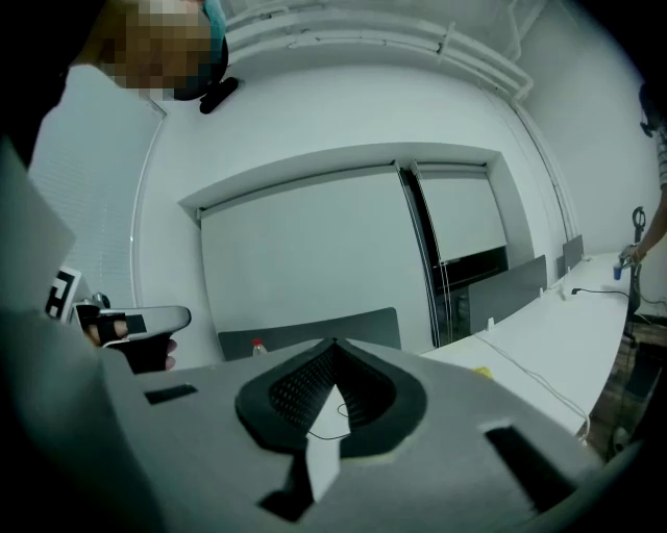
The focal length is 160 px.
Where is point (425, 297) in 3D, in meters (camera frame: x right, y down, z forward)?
(0.490, 0.184, 0.740)

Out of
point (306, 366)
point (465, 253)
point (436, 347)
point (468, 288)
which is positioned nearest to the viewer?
point (306, 366)

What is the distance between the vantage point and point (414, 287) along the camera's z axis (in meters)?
0.746

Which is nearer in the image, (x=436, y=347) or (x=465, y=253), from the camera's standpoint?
(x=436, y=347)

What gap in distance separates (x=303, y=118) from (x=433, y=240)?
1018 mm

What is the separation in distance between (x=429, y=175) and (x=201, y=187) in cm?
137.4

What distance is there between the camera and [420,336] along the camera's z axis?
2.379 ft

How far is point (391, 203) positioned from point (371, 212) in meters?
0.126

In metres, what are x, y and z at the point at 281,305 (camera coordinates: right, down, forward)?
(-0.258, 0.224, 0.771)

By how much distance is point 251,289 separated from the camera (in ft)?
2.573

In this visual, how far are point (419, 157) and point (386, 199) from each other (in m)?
0.372

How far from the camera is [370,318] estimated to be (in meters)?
0.559

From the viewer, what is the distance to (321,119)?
0.684m

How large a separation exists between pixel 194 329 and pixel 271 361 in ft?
3.228

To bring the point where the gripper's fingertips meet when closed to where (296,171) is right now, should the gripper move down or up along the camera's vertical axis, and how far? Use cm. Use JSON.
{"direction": "up", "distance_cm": 54.5}

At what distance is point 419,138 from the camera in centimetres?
64.7

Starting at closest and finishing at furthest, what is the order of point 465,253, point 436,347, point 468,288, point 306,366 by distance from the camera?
1. point 306,366
2. point 468,288
3. point 436,347
4. point 465,253

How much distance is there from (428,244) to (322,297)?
661mm

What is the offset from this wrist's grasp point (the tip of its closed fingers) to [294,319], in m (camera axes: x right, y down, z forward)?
(-0.185, 0.239, 0.656)

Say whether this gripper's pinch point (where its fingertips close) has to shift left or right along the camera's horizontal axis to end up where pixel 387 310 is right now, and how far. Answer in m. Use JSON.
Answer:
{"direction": "right", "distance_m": 0.214}

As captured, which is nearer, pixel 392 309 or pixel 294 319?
pixel 392 309

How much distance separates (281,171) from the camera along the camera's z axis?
2.448ft

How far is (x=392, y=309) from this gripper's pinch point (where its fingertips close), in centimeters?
52.3

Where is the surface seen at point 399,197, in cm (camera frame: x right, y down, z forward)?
(37.0, -35.5, 78.4)

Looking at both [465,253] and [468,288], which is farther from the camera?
[465,253]

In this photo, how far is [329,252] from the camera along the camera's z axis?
779 mm

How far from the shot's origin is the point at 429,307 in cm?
73.9
